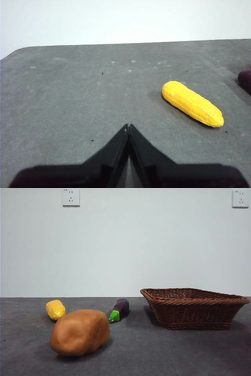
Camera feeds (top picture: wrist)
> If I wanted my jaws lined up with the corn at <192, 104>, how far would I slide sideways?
111 millimeters right.
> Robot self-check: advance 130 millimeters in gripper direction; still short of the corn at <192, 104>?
Yes.
